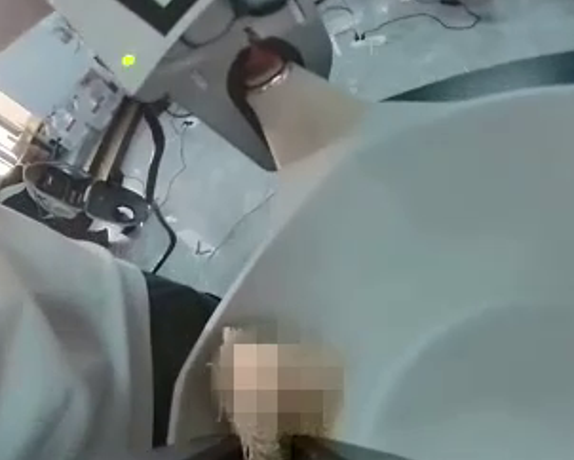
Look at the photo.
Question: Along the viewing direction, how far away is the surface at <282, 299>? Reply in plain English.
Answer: As far as I can tell, the surface at <282, 299> is 127 mm from the camera.

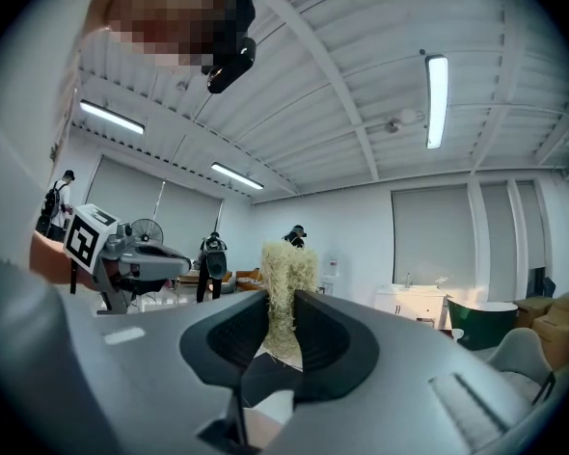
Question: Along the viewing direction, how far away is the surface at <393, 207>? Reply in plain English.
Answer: As far as I can tell, the surface at <393, 207> is 2271 mm from the camera.

